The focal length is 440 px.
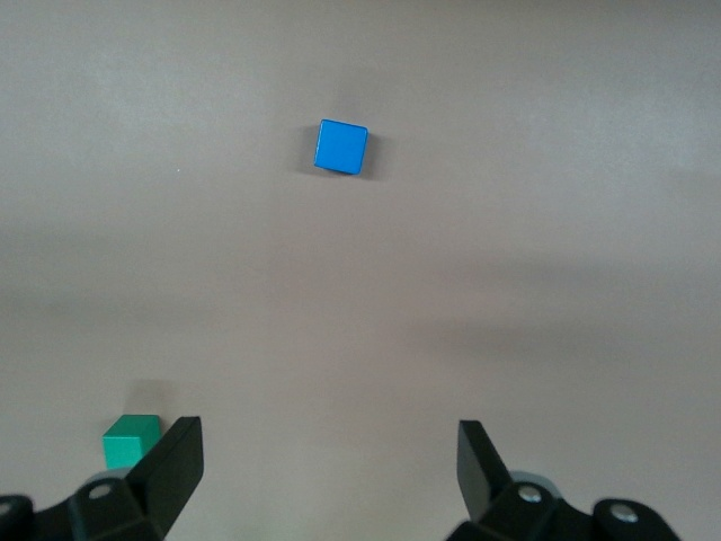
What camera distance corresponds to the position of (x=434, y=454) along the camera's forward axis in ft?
1.987

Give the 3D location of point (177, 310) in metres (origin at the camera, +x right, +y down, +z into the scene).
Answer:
(-0.236, 0.048, 0.551)

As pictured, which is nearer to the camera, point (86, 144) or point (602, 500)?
point (602, 500)

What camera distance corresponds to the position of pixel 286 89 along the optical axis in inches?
19.18

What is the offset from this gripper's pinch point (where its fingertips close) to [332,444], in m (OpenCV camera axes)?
(-0.031, 0.178, 0.437)

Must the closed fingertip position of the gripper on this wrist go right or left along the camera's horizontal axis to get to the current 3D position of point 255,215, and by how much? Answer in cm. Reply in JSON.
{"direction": "left", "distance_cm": 11.9}

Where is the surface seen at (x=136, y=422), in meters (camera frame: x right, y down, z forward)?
(-0.300, 0.198, 0.572)

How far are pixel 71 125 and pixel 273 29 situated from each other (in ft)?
0.841

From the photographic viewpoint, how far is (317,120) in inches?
19.51

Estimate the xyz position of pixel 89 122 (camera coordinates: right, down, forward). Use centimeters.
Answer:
(-31.4, -17.2, 49.5)

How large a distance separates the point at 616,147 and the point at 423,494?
1.716 feet

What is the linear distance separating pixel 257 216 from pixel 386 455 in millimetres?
369

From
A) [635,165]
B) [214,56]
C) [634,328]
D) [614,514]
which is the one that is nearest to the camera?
[614,514]

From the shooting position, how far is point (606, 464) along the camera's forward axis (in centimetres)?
61.0

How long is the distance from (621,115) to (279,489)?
65.5 centimetres

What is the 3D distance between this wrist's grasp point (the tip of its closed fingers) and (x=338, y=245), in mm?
380

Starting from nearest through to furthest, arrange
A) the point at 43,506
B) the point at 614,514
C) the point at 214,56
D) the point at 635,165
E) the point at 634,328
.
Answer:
the point at 614,514
the point at 214,56
the point at 635,165
the point at 634,328
the point at 43,506

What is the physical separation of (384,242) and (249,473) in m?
0.380

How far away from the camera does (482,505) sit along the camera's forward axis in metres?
0.121

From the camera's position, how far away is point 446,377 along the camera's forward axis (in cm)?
57.6

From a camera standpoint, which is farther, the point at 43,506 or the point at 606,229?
the point at 43,506

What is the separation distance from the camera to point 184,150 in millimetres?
503

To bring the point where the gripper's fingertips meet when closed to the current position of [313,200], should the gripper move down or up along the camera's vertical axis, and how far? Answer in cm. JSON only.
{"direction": "up", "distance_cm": 14.5}

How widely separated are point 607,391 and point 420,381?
0.831 ft

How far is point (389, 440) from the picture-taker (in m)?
0.599

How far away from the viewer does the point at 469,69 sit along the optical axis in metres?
0.483

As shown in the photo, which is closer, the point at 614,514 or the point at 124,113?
the point at 614,514
